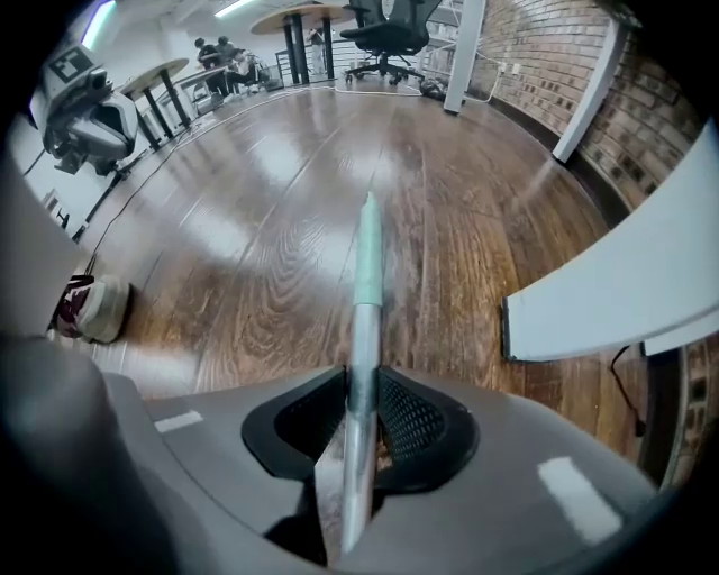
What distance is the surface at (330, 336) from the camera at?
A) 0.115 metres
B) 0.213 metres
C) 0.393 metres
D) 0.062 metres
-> A) 0.115 metres
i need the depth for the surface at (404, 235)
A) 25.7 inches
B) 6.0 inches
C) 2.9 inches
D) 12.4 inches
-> B) 6.0 inches
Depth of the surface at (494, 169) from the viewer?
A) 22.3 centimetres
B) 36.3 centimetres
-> A) 22.3 centimetres
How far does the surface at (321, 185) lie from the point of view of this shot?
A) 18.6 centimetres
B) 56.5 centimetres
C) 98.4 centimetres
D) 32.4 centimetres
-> A) 18.6 centimetres
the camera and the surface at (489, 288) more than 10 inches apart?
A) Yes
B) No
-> B) No
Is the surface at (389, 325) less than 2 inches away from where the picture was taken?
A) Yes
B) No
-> B) No
